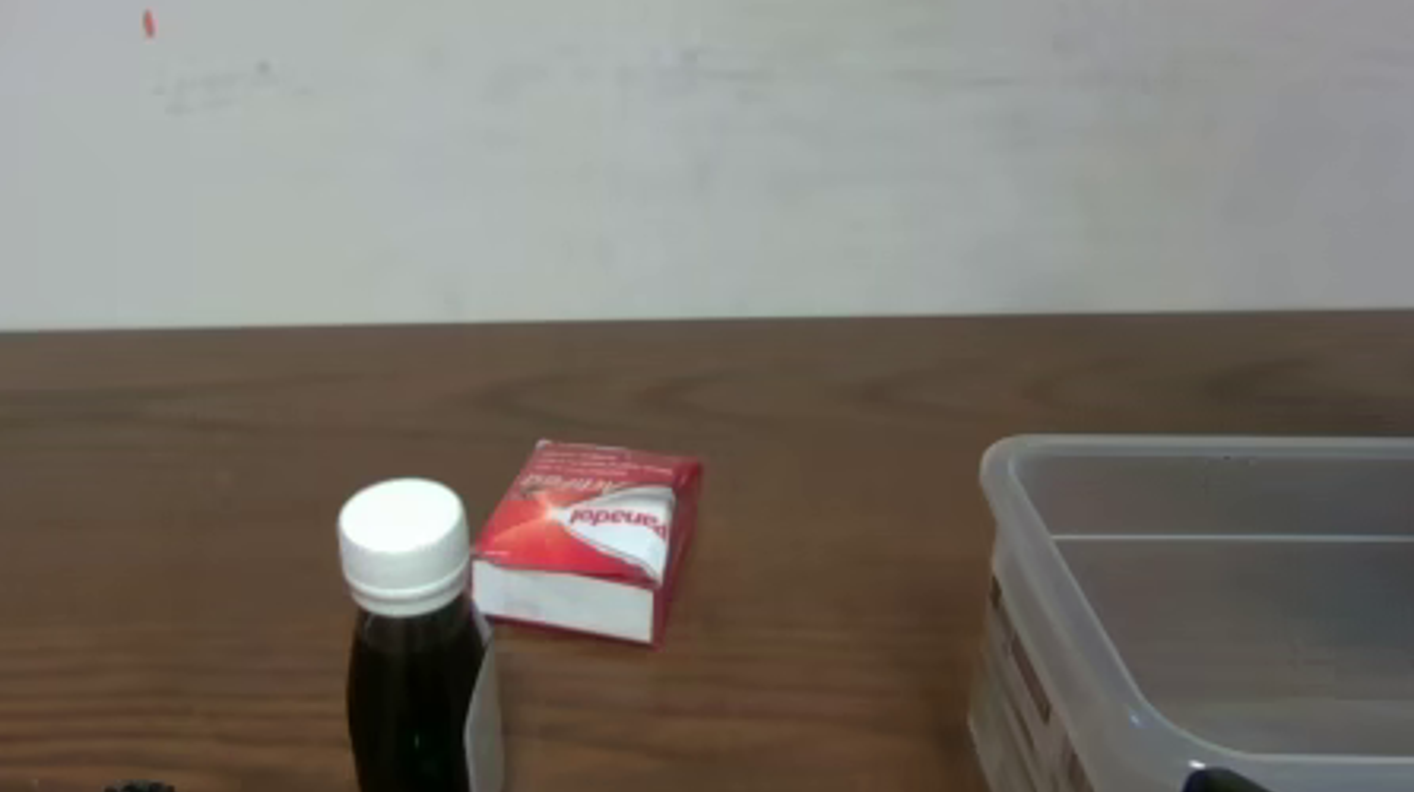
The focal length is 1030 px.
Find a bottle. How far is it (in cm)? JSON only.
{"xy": [426, 666], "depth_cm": 24.8}
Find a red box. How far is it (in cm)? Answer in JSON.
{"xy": [578, 546], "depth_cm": 36.6}
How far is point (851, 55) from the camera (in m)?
0.55
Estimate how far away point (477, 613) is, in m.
0.26
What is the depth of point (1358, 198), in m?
0.61
